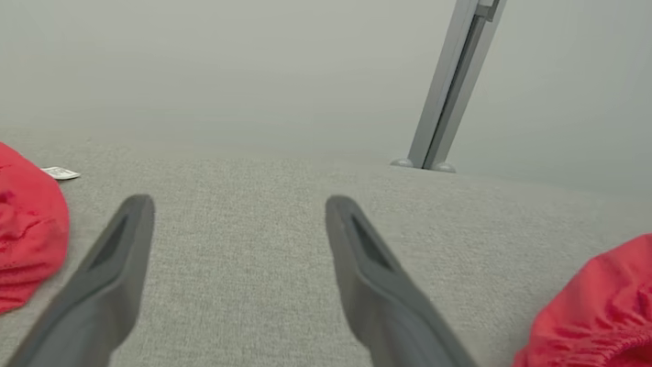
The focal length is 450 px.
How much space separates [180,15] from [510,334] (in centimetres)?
56.9

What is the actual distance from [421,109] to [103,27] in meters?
0.495

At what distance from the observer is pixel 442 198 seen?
396mm

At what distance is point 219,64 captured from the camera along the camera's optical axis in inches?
25.74

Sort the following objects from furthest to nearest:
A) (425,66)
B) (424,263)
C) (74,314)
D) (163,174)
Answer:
(425,66) > (163,174) > (424,263) > (74,314)

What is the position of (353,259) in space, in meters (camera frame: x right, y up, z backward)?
(0.005, -0.015, -0.087)

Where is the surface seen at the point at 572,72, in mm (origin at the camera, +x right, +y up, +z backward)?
(356, 161, -706)

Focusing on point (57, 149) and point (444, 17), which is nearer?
point (57, 149)

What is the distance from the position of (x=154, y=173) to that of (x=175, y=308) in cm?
15.1

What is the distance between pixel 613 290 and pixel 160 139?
0.631m

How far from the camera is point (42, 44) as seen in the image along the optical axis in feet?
2.011

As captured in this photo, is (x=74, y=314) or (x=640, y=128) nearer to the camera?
(x=74, y=314)

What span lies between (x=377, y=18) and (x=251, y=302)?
0.511m

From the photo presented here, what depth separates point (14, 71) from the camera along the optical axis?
62.7 cm

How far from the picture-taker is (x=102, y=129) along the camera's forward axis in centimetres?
68.7

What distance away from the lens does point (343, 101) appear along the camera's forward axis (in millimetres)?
700

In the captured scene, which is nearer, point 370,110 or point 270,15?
point 270,15

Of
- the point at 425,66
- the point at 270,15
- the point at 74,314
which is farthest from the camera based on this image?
the point at 425,66

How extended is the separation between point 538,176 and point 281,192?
0.579 meters

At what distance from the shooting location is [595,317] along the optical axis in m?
0.231

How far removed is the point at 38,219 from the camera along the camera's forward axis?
0.221 meters

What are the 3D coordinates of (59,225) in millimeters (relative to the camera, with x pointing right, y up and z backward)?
(-151, -24, -233)

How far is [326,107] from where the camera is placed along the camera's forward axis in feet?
2.304
